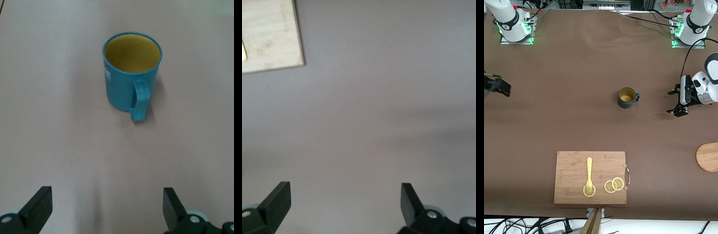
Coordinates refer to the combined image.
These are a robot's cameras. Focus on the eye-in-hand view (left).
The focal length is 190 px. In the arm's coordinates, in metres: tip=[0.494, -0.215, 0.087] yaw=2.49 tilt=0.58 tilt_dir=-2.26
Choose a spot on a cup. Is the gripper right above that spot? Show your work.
Cup: at (131, 78)
Going straight down, the gripper lands at: (111, 200)
Gap right in the picture ≈ 0.027 m
Gap up in the picture ≈ 0.138 m
Picture right, in the arm's axes = (cos(yaw), sin(yaw)) = (cos(2.49), sin(2.49)) = (-0.795, 0.606)
Picture up, in the arm's axes = (-sin(yaw), cos(yaw)) = (-0.606, -0.795)
Move = gap right × picture right + gap up × picture up = 0.027 × (-0.795, 0.606) + 0.138 × (-0.606, -0.795) = (-0.105, -0.093) m
Goal = tip + move = (0.494, -0.215) + (-0.105, -0.093) = (0.389, -0.308) m
Distance to move = √((-0.105)² + (-0.093)²) = 0.140 m
Lined up (within 0.02 m)? 0.140 ≥ 0.02, so no
